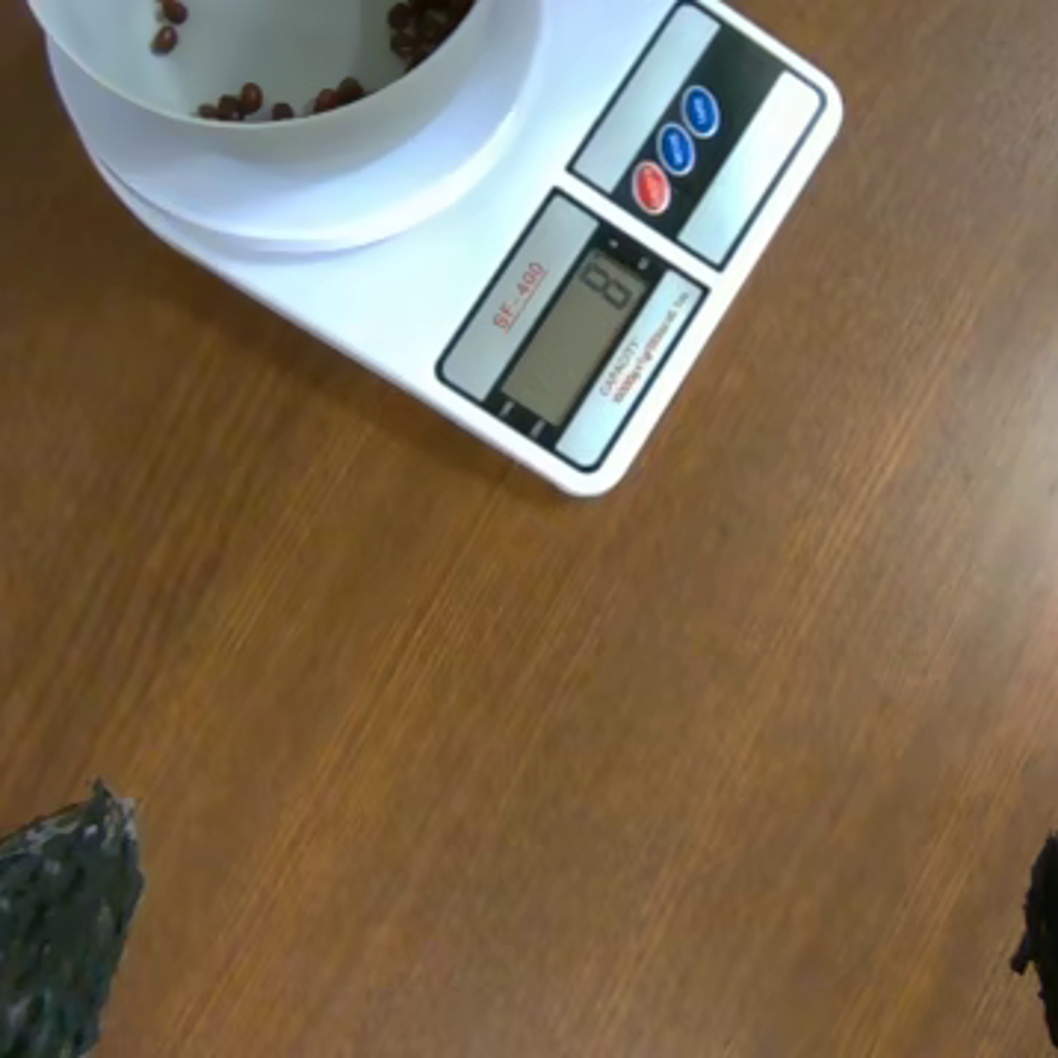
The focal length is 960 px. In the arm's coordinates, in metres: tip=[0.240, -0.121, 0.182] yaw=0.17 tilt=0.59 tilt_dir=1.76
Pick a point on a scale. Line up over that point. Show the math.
Scale: at (515, 258)
Spot straight below the gripper: (601, 729)
Offset right in the picture ≈ -0.025 m
Offset up in the picture ≈ 0.136 m
Picture right, in the arm's axes = (cos(yaw), sin(yaw)) = (cos(0.17), sin(0.17)) = (0.986, 0.169)
Picture up, in the arm's axes = (-sin(yaw), cos(yaw)) = (-0.169, 0.986)
Move = offset right × picture right + offset up × picture up = -0.025 × (0.986, 0.169) + 0.136 × (-0.169, 0.986) = (-0.048, 0.130) m
Target = tip + move = (0.240, -0.121) + (-0.048, 0.130) = (0.192, 0.009) m
Length of the move = √((-0.048)² + 0.130²) = 0.139 m
Lined up before moving (within 0.02 m)? 0.139 ≥ 0.02, so no
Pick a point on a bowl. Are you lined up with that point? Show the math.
Bowl: at (285, 42)
Spot straight below the gripper: (601, 729)
Offset right in the picture ≈ -0.088 m
Offset up in the picture ≈ 0.191 m
Picture right, in the arm's axes = (cos(yaw), sin(yaw)) = (cos(0.17), sin(0.17)) = (0.986, 0.169)
Picture up, in the arm's axes = (-sin(yaw), cos(yaw)) = (-0.169, 0.986)
Move = offset right × picture right + offset up × picture up = -0.088 × (0.986, 0.169) + 0.191 × (-0.169, 0.986) = (-0.119, 0.173) m
Target = tip + move = (0.240, -0.121) + (-0.119, 0.173) = (0.121, 0.052) m
Length of the move = √((-0.119)² + 0.173²) = 0.210 m
Lined up (within 0.02 m)? 0.210 ≥ 0.02, so no
